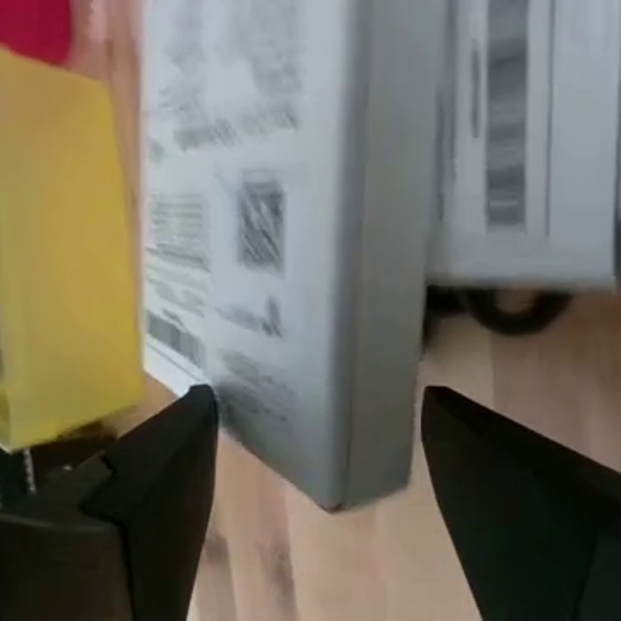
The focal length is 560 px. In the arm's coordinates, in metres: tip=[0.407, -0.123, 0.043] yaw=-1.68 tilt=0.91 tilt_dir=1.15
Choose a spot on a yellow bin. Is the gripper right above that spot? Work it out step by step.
Yellow bin: at (14, 178)
Where the gripper would land: (324, 413)
Gap right in the image ≈ -0.194 m
Gap up in the image ≈ 0.066 m
Image right, in the arm's axes = (cos(yaw), sin(yaw)) = (cos(-1.68), sin(-1.68)) = (-0.109, -0.994)
Image up, in the arm's axes = (-sin(yaw), cos(yaw)) = (0.994, -0.109)
Move = gap right × image right + gap up × image up = -0.194 × (-0.109, -0.994) + 0.066 × (0.994, -0.109) = (0.087, 0.186) m
Goal = tip + move = (0.407, -0.123) + (0.087, 0.186) = (0.494, 0.063) m
Length of the move = √(0.087² + 0.186²) = 0.205 m
Lined up (within 0.02 m)? 0.205 ≥ 0.02, so no
